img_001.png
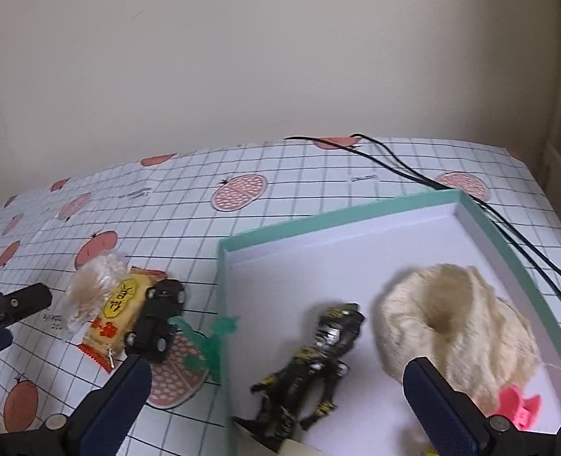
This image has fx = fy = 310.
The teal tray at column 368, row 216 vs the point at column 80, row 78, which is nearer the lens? teal tray at column 368, row 216
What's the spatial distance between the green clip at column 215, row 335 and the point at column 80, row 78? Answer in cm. 56.5
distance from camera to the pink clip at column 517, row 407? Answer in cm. 11.0
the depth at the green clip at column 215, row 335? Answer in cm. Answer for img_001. 18.1
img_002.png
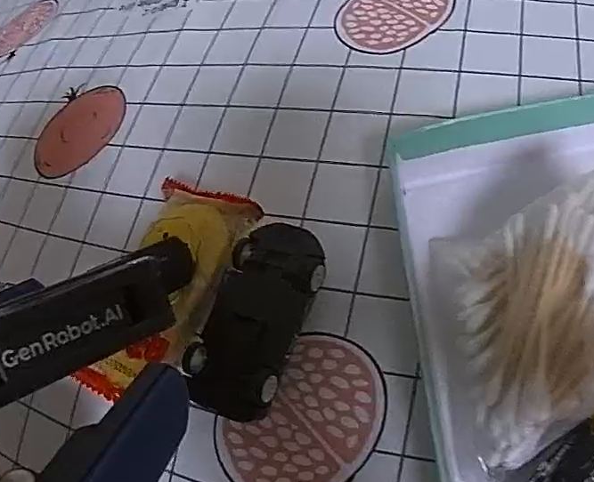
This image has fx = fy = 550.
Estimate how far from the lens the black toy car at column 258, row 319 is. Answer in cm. 19.4
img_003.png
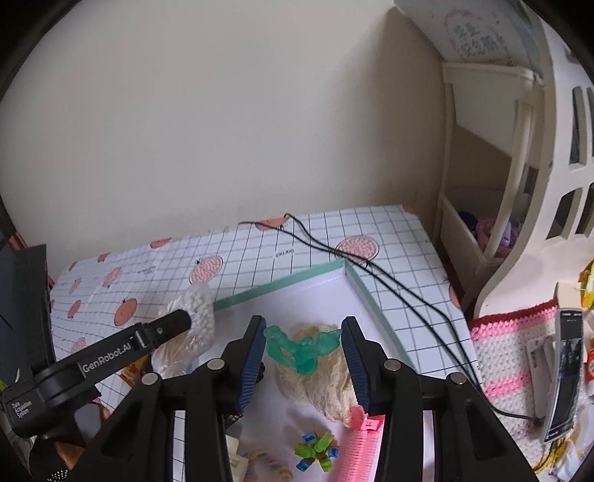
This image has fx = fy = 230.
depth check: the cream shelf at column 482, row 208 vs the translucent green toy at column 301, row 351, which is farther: cream shelf
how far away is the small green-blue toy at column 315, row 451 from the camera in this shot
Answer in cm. 14.0
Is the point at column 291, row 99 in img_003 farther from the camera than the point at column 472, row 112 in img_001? No.
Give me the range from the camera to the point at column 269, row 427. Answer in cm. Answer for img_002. 20.2
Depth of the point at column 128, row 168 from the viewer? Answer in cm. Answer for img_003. 40.3
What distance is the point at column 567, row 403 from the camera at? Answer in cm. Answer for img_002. 13.5
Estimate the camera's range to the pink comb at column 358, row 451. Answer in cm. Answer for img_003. 13.9
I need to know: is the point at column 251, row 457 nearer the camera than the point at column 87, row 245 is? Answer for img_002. Yes.
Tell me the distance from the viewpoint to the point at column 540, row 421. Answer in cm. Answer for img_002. 13.7
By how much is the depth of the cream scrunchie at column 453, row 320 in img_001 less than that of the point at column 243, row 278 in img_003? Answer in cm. 19.2
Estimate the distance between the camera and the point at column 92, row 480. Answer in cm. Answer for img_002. 7.8
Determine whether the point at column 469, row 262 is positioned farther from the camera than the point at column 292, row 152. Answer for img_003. No.
